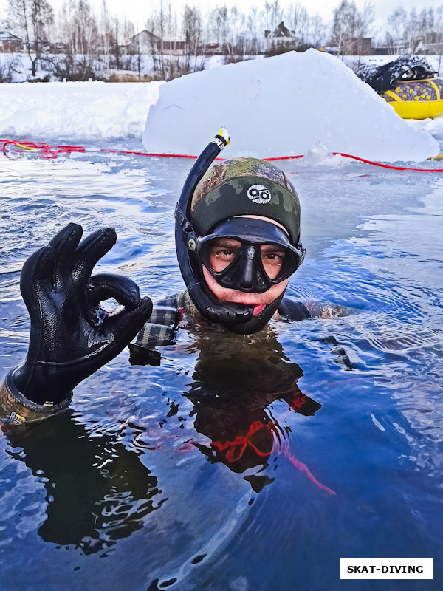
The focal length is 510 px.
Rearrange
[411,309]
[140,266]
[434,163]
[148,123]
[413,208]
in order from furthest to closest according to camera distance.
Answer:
[148,123] → [434,163] → [413,208] → [140,266] → [411,309]

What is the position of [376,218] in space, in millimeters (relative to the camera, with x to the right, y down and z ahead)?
(1717, -852, 5605)

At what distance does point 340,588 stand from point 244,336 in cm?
157

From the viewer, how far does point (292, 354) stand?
8.50ft

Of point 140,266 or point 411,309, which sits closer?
point 411,309

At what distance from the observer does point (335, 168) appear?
8.37m

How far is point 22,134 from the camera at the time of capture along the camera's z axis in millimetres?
13812

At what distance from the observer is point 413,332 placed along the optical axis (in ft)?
9.45

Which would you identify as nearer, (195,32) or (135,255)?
(135,255)

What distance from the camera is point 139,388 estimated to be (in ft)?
7.13

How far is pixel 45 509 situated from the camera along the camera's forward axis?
4.80 ft

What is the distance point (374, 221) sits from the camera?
549 cm

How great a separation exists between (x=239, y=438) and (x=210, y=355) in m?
0.76

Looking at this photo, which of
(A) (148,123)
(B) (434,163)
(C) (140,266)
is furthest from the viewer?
(A) (148,123)

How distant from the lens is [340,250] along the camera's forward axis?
4664 mm

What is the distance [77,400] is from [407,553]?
1.32m

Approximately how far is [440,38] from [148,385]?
62.1 metres

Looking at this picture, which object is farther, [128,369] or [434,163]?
[434,163]

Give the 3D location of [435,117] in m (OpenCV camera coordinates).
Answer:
(6.44, -5.35, 15.30)

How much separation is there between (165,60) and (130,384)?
47239 mm

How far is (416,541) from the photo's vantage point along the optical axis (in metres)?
1.37

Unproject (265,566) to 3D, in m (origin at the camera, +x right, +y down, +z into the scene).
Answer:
(0.11, 0.69, 1.29)

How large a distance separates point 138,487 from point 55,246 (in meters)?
0.83
